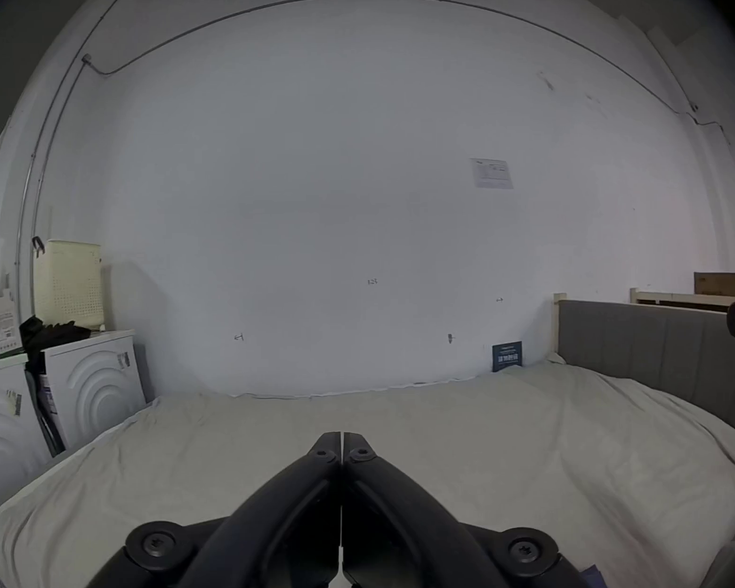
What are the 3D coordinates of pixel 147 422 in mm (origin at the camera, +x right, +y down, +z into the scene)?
(-809, 463, 685)

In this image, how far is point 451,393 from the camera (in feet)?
3.160

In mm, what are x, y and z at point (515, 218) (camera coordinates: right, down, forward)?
(758, -394, 1216)

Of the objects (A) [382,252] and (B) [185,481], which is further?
(A) [382,252]

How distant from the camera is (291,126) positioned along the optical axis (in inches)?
45.63

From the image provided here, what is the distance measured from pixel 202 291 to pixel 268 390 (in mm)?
585

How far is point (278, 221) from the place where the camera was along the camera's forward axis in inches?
45.73

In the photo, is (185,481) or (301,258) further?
(301,258)

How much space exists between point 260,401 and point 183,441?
38.9cm

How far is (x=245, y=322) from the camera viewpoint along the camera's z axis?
1155 mm

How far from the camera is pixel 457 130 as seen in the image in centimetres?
120.0

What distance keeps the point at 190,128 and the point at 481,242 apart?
5.560 ft

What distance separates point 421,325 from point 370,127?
0.991m

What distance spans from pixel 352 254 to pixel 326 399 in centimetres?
62.6

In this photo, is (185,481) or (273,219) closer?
(185,481)

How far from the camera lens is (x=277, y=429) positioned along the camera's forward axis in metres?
0.733

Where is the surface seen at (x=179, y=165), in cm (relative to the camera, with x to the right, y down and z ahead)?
(-101.0, -74.0, 113.2)

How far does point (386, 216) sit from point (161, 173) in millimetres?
1286

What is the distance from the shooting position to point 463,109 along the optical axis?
1.201m

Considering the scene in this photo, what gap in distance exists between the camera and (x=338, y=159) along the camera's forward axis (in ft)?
3.847

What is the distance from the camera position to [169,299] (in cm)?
113.7
